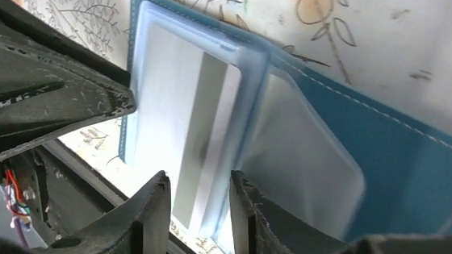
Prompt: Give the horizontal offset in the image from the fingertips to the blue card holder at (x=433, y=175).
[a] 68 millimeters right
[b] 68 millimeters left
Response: [a]

